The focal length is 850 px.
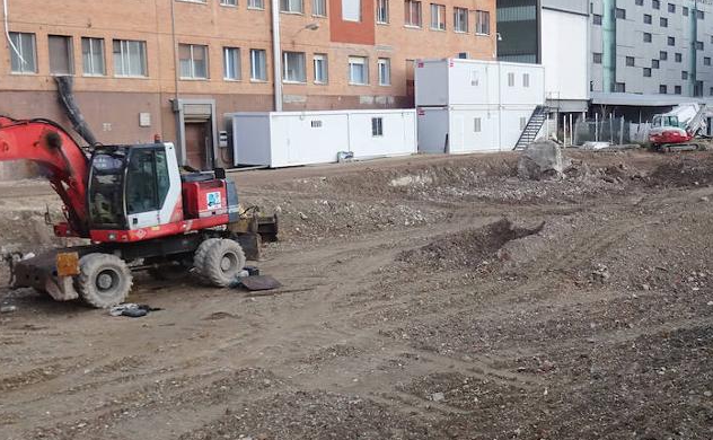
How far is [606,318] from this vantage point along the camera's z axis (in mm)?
11944

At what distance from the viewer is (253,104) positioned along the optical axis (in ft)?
123

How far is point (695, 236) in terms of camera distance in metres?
15.9

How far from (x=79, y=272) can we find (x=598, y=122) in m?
48.1

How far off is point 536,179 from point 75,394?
23.0 m

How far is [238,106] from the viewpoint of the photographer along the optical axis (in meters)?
37.0

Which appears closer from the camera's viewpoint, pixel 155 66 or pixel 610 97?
pixel 155 66

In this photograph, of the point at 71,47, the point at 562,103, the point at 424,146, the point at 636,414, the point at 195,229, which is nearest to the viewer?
the point at 636,414

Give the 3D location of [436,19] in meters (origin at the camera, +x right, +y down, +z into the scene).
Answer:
(4.38, -10.95, 46.19)

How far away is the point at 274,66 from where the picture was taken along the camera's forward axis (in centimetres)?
3796

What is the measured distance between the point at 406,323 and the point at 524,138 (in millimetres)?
34254

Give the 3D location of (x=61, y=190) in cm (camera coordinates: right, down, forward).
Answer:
(-464, -49, 1447)

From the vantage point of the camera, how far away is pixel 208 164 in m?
35.8

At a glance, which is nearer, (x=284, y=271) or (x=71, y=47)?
(x=284, y=271)

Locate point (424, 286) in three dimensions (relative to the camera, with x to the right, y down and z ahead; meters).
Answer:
(1.20, 1.14, 14.80)

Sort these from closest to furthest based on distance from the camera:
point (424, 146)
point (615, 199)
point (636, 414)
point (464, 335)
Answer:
point (636, 414), point (464, 335), point (615, 199), point (424, 146)

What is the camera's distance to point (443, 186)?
30920mm

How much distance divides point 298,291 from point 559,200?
13875mm

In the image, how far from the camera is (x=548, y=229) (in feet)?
55.3

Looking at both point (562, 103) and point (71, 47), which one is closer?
point (71, 47)

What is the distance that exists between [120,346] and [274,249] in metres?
7.96

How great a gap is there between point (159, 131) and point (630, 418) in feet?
94.8

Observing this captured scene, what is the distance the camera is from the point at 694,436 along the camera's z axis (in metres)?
7.43
